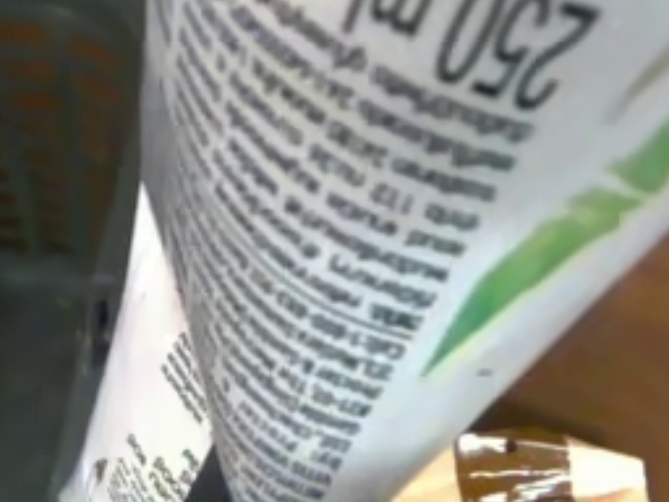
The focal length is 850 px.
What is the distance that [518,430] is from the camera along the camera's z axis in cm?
53.9

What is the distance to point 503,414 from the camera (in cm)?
56.3

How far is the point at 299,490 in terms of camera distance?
0.228 ft

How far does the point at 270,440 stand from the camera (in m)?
0.068

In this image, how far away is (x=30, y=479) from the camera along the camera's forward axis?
0.486 m
